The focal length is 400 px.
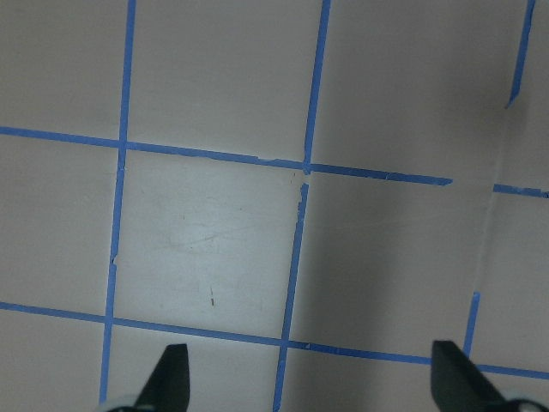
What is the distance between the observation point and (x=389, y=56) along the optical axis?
1.595ft

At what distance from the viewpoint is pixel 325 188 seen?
508 millimetres

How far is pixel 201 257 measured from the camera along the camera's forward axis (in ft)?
1.721

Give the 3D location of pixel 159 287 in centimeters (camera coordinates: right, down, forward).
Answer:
(-15.7, 10.7, 53.2)

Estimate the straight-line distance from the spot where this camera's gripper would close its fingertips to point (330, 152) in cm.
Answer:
36.9

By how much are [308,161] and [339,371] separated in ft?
0.932

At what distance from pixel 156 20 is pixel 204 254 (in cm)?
30.0

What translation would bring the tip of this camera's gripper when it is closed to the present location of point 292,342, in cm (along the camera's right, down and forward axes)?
(0.9, 12.4, 37.4)

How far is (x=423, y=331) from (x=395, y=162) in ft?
0.743

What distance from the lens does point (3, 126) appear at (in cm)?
51.2

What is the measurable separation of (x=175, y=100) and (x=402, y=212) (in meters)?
0.321

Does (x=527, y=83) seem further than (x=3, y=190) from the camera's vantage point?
No

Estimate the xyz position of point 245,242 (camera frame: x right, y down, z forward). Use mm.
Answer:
(-41, 46, 520)

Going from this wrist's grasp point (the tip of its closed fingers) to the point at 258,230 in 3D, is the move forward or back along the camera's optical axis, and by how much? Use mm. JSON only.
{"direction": "forward", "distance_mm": 358}

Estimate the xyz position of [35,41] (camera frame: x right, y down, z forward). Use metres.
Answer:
(-0.303, -0.209, 0.498)

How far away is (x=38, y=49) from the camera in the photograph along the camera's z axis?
0.499 m

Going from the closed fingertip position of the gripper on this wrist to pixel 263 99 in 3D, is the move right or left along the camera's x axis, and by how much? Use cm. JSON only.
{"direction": "left", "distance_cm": 2.9}

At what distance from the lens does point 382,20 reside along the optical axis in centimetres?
48.1

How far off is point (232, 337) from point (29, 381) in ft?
0.967

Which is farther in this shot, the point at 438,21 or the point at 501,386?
the point at 501,386

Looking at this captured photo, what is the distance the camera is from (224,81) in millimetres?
496

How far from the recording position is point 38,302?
1.772ft

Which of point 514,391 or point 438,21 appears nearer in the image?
point 438,21

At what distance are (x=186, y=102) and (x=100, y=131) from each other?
117 mm

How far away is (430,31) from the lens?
481 mm
